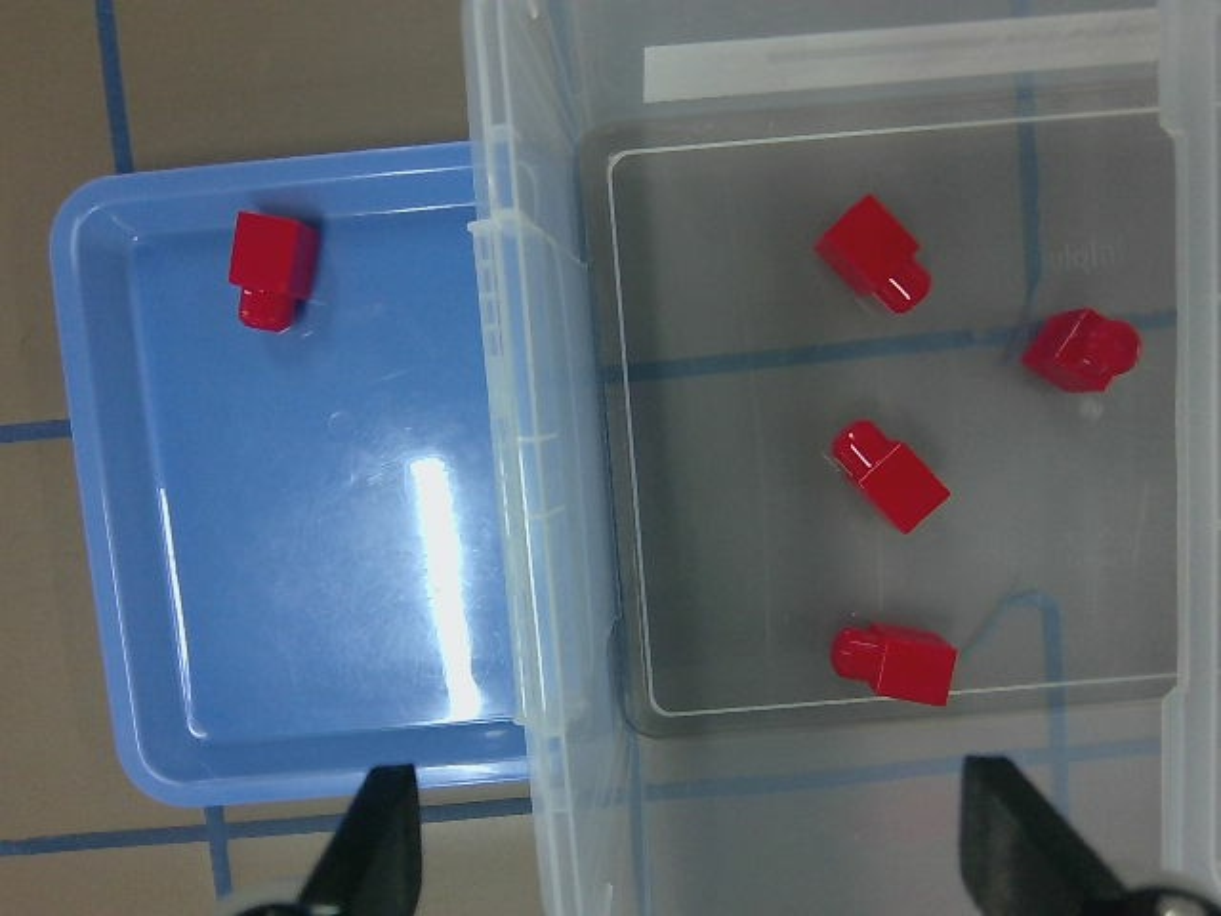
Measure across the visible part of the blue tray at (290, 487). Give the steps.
Actual span: about 33.6 cm
Opposite edges: (256, 162), (315, 795)
Apparent span = sqrt((315 - 256)^2 + (795 - 162)^2) = 636 px
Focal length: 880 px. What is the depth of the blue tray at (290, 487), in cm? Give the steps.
Depth = focal length * actual span / apparent span = 880 * 33.6 / 636 = 46.5 cm
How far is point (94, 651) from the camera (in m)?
0.499
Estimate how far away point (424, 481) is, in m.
0.488
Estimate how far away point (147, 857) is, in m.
0.509
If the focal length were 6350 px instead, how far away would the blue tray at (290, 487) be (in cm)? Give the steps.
Depth = focal length * actual span / apparent span = 6350 * 33.6 / 636 = 335.5 cm
